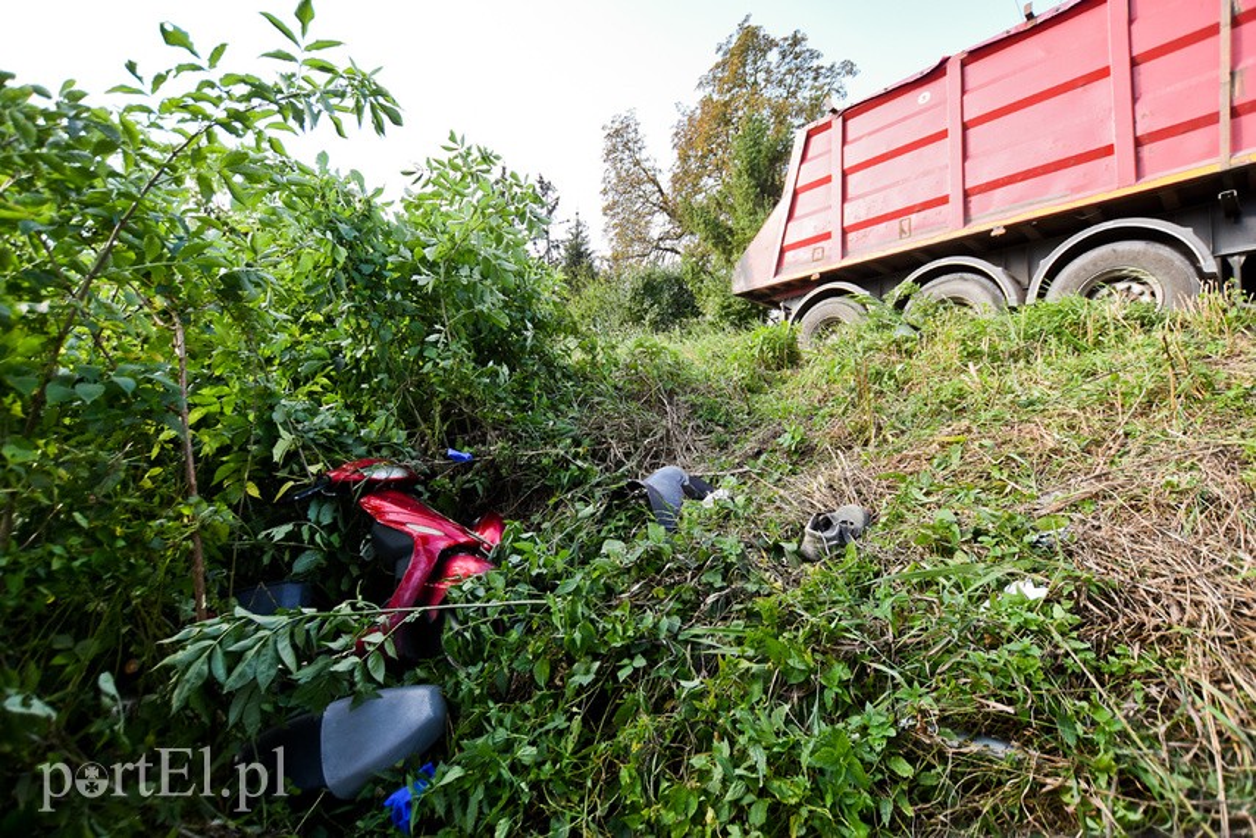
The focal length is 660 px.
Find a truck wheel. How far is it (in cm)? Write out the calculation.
Pixel: (1130, 275)
Opposite edges: (1056, 277), (1197, 275)
Apparent size = sqrt((1197 - 1056)^2 + (277 - 275)^2) = 141 px
True size: about 93.2 cm
Distance = focal length * true size / apparent size = 660 * 93.2 / 141 = 436.3 cm
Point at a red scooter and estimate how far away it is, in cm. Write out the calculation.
Pixel: (417, 584)
Opposite edges: (332, 793), (453, 452)
Apparent size = sqrt((453 - 332)^2 + (793 - 452)^2) = 362 px
True size: about 121.7 cm
Distance = focal length * true size / apparent size = 660 * 121.7 / 362 = 221.9 cm
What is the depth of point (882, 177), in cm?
570.1
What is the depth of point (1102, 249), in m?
4.46
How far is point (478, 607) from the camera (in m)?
2.18
